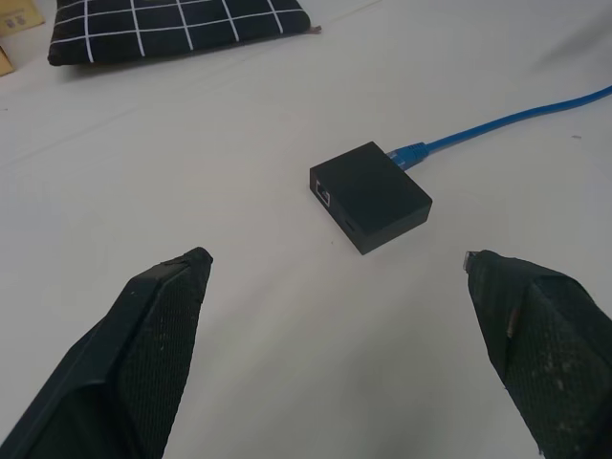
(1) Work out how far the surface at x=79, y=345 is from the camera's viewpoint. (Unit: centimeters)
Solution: Roughly 6.2 cm.
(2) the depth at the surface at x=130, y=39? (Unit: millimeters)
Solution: I'd estimate 295 mm.
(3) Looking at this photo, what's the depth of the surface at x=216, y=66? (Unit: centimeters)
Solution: That's 30.2 cm.
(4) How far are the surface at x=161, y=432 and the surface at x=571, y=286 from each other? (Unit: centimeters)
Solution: roughly 8.1 cm
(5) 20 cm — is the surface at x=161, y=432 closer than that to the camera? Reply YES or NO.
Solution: YES
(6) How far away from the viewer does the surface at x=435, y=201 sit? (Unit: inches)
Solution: 8.6 in or so.
